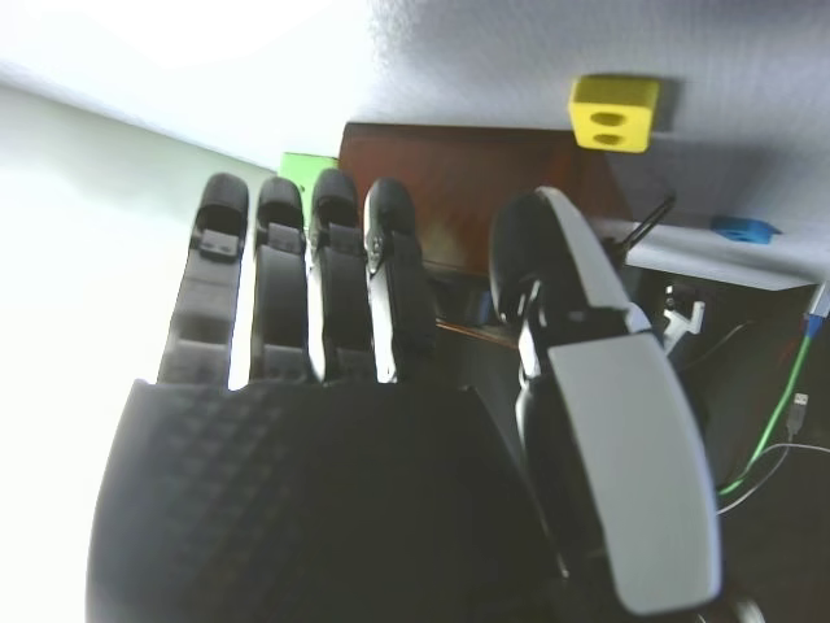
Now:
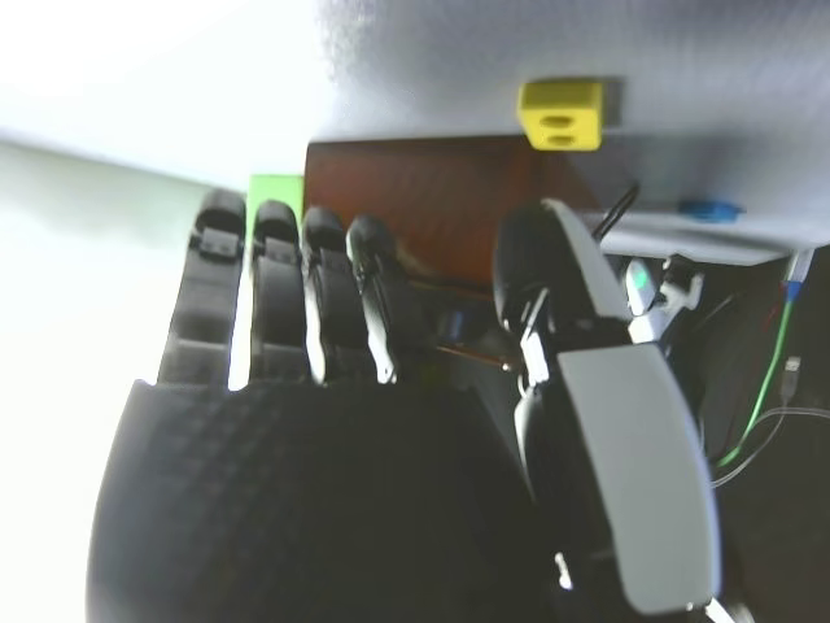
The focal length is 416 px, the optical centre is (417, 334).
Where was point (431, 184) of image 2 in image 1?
[468, 175]
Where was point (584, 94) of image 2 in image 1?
[640, 92]
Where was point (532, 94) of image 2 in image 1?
[586, 87]
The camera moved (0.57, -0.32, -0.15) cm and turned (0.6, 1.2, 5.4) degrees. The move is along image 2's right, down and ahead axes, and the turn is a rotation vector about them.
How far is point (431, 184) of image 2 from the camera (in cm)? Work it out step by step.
Match in image 1: (468, 175)
Lens distortion: small
Corrected for the turn = (468, 175) rotated by (-0.6, -1.2, -5.4) degrees = (444, 177)
Disparity in x = 444 - 431 = 13 px
Pixels from centre = 444 - 417 = 27 px
Depth = (focal length * move right - pixels from centre * move ahead) / disparity = (416 * 0.57 - 27 * (-0.15)) / 13 = (237.12 - (-4.05)) / 13 = 241.17 / 13 = 18.6 cm
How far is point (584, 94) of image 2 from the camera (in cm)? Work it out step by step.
Match in image 1: (640, 92)
Lens distortion: too large to triangulate
Depth ~ 11.2 cm
